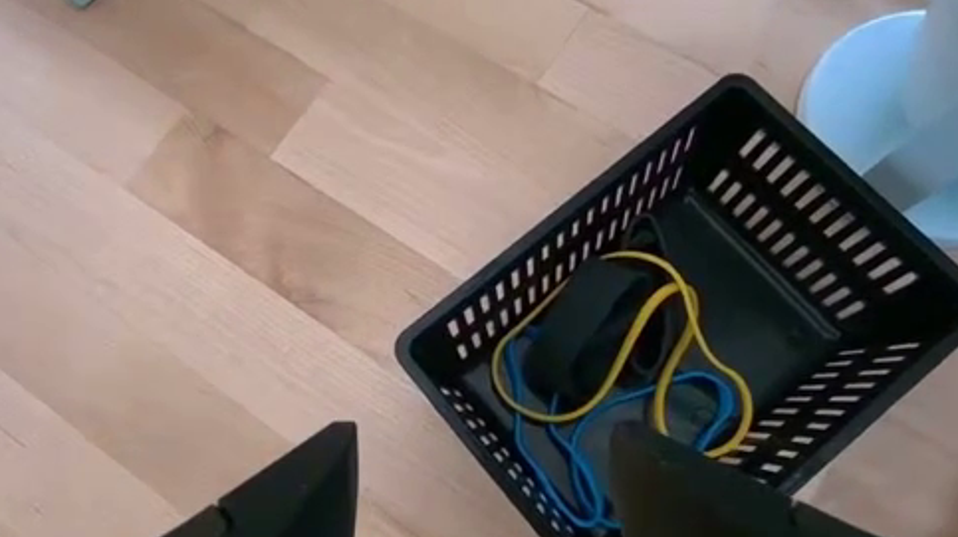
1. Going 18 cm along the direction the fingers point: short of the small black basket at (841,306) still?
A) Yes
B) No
B
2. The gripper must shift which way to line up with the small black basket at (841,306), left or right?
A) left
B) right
B
